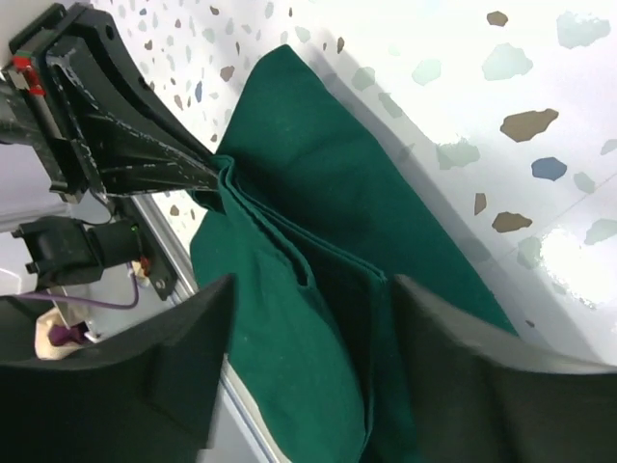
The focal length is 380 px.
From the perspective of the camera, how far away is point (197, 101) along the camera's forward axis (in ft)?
1.274

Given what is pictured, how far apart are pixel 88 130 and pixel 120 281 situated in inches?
21.22

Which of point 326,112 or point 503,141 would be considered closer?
point 503,141

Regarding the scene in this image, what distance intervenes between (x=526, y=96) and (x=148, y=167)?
0.229 meters

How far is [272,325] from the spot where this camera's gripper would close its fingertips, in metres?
0.152

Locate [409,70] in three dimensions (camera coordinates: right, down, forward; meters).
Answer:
(0.057, -0.101, 0.229)

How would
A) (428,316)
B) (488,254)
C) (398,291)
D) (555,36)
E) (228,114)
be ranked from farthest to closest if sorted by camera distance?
(228,114) > (488,254) > (555,36) > (398,291) > (428,316)

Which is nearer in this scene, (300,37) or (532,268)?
(532,268)

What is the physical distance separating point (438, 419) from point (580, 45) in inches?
7.04

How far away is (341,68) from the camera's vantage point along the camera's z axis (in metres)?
0.261

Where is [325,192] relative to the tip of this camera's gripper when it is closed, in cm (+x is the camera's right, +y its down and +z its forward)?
(0.7, -4.5, 7.7)

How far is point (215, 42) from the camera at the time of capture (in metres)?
0.345

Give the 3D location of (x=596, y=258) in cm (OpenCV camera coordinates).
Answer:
(14.1, 1.0, 18.8)

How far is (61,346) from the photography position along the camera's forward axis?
177.3 cm

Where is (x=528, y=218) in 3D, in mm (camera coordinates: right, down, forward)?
(116, -10, 205)

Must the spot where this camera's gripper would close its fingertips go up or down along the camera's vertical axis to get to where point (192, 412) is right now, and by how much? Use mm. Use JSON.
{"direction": "down", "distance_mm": 28}

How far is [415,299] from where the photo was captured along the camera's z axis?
0.116 m

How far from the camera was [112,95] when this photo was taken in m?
0.210

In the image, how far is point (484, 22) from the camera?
0.195 meters

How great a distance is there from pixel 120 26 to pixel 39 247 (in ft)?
0.935

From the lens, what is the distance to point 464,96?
8.33 inches

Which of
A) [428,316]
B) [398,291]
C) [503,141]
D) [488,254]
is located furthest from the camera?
[488,254]

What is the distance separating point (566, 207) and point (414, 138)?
9.4 centimetres

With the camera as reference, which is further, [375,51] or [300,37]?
[300,37]

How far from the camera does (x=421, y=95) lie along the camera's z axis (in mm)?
228

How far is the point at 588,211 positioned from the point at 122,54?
0.270 m

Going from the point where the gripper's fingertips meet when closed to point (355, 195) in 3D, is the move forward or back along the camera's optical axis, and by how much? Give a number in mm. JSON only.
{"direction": "forward", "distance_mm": 70}
